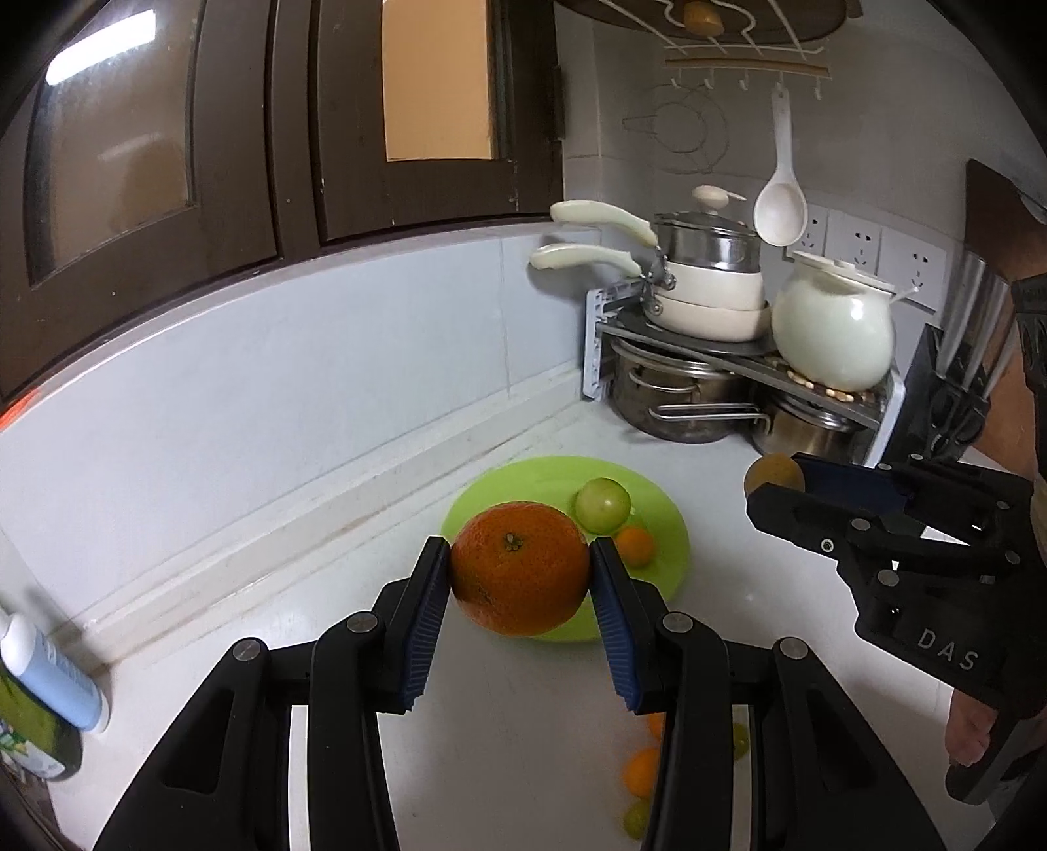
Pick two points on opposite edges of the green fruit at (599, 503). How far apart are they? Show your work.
Actual size ~ 4.8 cm
Endpoints: (583, 487), (621, 525)
Size in the image = sqrt((621 - 583)**2 + (525 - 487)**2) = 54 px
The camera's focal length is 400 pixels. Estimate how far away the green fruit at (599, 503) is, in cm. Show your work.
Depth = focal length * actual size / size in the image = 400 * 4.8 / 54 = 35.6 cm
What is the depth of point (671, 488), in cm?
41.3
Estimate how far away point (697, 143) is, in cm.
38.8
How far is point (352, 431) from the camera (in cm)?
36.0
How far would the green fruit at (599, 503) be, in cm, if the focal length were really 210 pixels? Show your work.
Depth = focal length * actual size / size in the image = 210 * 4.8 / 54 = 18.7 cm
